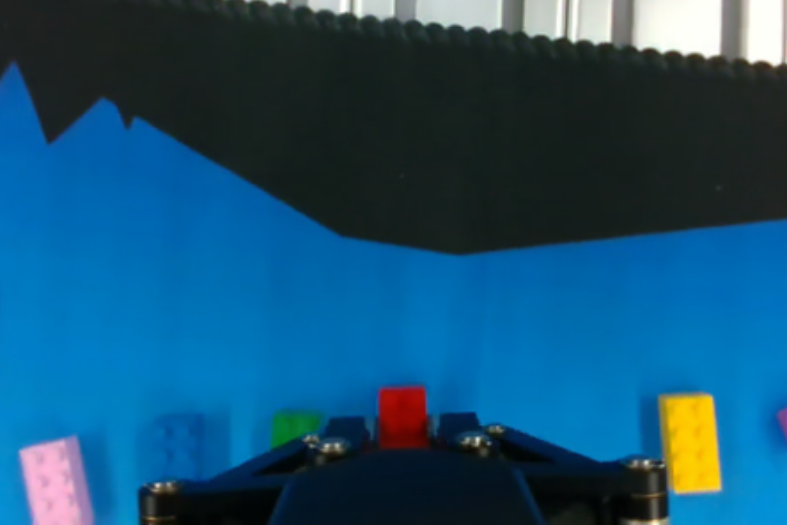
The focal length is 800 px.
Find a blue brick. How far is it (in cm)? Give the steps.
Location: (174, 435)
Opposite edges: (142, 446), (201, 446)
Size in pixels = 201 - 142 = 59 px
Physical size ≈ 2.1 cm
Depth = focal length × physical size / size in pixels = 800 × 2.1 / 59 = 28.5 cm
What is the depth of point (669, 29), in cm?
30.7
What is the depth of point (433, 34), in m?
0.306
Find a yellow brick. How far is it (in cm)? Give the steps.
Location: (690, 433)
Opposite edges: (664, 445), (717, 441)
Size in pixels = √((717 - 664)² + (445 - 441)²) = 53 px
Physical size ≈ 1.9 cm
Depth = focal length × physical size / size in pixels = 800 × 1.9 / 53 = 28.7 cm
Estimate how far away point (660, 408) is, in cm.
29.0
